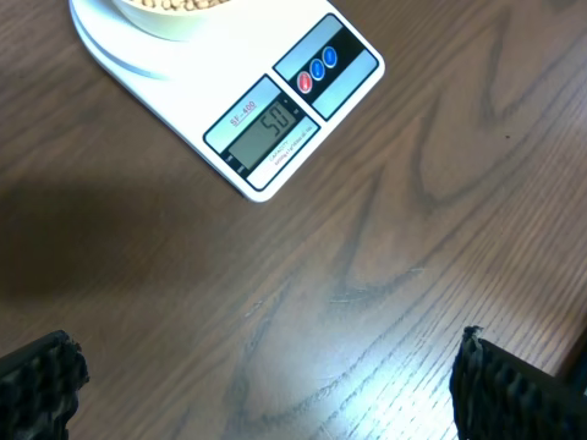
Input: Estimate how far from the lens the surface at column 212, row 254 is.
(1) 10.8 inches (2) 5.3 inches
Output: 1
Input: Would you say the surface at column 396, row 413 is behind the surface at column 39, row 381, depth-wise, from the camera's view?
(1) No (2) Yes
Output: 2
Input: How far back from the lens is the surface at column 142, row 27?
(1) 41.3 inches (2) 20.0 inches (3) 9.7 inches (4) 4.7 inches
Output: 3
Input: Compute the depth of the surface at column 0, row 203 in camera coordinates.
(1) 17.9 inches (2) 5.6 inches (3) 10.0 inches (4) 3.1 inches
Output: 3
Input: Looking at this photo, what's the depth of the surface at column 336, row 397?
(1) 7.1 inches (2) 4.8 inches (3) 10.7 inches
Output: 3
